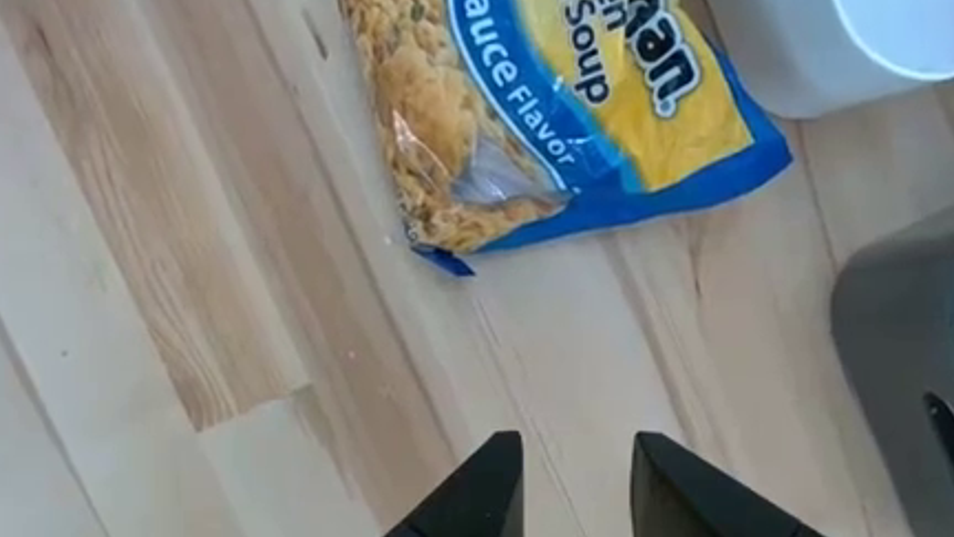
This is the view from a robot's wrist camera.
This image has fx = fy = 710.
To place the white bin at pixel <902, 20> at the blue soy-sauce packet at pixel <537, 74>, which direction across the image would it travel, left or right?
left

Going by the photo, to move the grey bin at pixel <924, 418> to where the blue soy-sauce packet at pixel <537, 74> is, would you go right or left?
left

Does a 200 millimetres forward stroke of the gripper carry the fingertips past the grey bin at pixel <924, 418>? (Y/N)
Y

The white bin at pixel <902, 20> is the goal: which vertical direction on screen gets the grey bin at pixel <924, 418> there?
up

